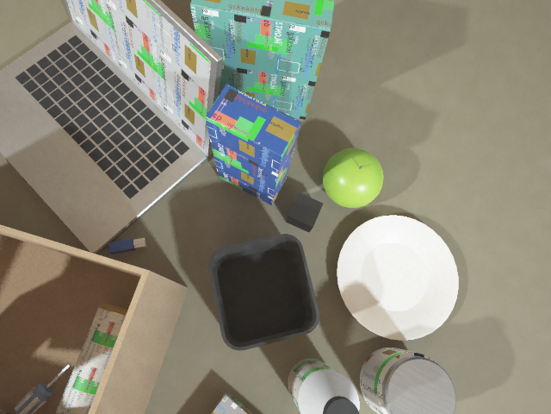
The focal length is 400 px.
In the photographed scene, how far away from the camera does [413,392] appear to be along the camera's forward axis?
1.420ft

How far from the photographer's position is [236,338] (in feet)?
1.734

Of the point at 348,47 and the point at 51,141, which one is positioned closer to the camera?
the point at 51,141

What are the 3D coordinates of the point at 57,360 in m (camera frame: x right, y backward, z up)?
(-0.279, -0.508, -0.195)

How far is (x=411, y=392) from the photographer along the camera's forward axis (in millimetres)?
433

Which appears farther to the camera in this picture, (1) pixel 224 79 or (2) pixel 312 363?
(1) pixel 224 79

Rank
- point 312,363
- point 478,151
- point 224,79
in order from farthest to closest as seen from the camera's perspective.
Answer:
1. point 478,151
2. point 224,79
3. point 312,363

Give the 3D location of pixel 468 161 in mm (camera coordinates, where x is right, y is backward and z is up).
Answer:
(301, -621, 71)

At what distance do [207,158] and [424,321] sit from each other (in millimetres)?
381

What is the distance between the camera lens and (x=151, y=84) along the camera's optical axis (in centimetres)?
56.1

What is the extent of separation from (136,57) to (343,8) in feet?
1.194

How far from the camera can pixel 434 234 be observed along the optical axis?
22.31 inches

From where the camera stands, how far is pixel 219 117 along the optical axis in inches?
16.09

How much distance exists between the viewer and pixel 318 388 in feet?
1.257

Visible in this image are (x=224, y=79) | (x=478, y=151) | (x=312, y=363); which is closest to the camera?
(x=312, y=363)

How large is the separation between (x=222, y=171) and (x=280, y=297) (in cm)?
19.1

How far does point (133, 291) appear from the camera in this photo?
0.536m

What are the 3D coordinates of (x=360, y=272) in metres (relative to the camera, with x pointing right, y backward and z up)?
(0.119, -0.560, -0.091)

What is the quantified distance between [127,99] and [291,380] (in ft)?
1.504

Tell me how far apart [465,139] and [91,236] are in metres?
0.578

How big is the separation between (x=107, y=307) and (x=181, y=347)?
0.110m

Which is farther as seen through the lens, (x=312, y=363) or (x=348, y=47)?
(x=348, y=47)

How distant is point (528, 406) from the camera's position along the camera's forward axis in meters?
0.532
